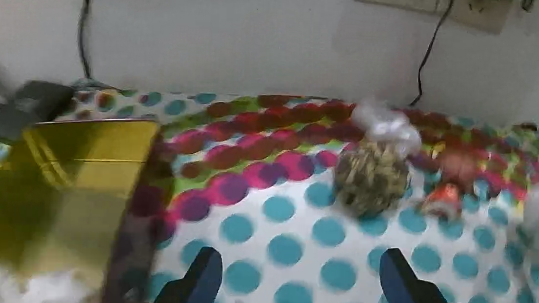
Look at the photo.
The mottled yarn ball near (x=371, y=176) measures 5.2 cm across.
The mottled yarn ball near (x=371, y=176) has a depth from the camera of 19.2 cm.
